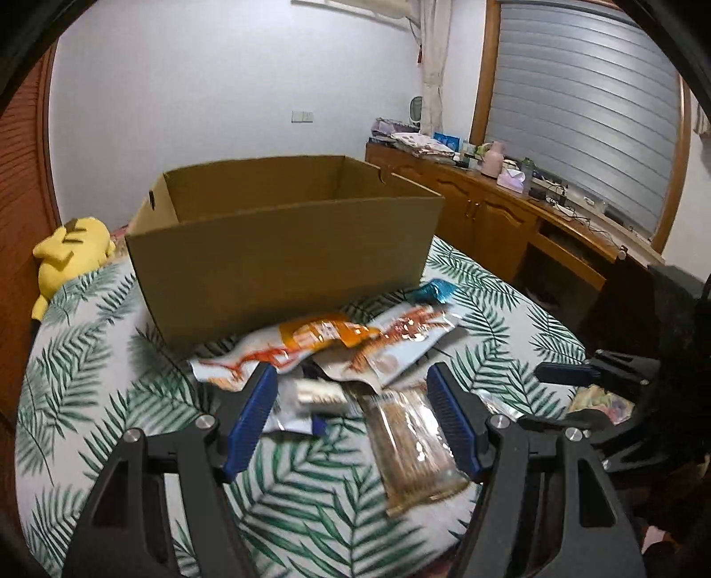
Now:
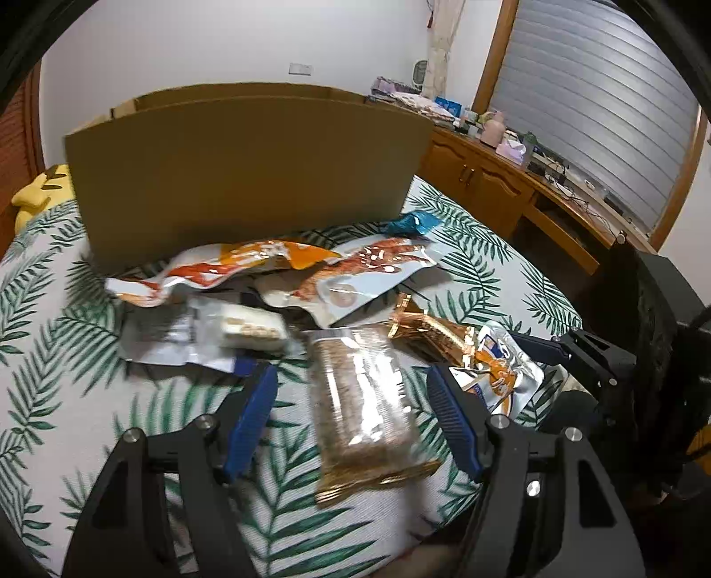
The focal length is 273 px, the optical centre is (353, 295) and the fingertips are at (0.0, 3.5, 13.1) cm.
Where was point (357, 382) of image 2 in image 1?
[408, 431]
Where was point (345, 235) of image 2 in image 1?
[377, 306]
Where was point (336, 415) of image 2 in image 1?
[396, 456]
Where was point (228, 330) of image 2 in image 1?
[302, 400]
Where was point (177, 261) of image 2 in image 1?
[245, 343]
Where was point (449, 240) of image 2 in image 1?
[464, 297]
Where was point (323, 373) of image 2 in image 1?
[382, 427]
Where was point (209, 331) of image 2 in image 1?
[288, 403]
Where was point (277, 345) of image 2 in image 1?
[340, 407]
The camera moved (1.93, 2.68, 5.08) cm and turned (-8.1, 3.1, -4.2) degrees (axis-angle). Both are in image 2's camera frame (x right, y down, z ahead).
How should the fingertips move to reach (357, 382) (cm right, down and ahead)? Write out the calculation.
Same point in image 1: (408, 431)
Lens distortion: too large to triangulate
Depth ≈ 13.1 cm
Right of the camera = (x - centre x) * depth / focal length = (357 - 353) * 13.1 / 273 = 0.2 cm
Down from the camera = (y - centre y) * depth / focal length = (382 - 295) * 13.1 / 273 = 4.2 cm
From the fingertips = (right, down, depth) - fingertips = (0.2, 4.2, 13.1) - (0.0, 3.5, 13.1) = (0.2, 0.7, 0.0) cm
Between the fingers? yes
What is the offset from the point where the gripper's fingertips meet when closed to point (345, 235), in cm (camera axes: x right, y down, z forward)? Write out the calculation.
Same point in image 1: (377, 306)
Lens distortion: small
With the camera's turn undone = (377, 306) rotated by (8.1, -3.1, 4.2) degrees = (363, 269)
Shift in y = 269 - 235 = 34 px
Pixels from centre = 269 - 295 = -26 px
Depth = (focal length * move down - pixels from centre * move ahead) / shift = (273 * 2.68 - (-26) * 5.08) / 34 = (731.64 - (-132.08)) / 34 = 863.72 / 34 = 25.4 cm
Right of the camera = (x - centre x) * depth / focal length = (345 - 353) * 25.4 / 273 = -0.7 cm
Down from the camera = (y - centre y) * depth / focal length = (235 - 295) * 25.4 / 273 = -5.6 cm
From the fingertips = (right, down, depth) - fingertips = (-0.7, -5.6, 25.4) - (0.0, 3.5, 13.1) = (-0.7, -9.1, 12.3) cm
Between the fingers? no
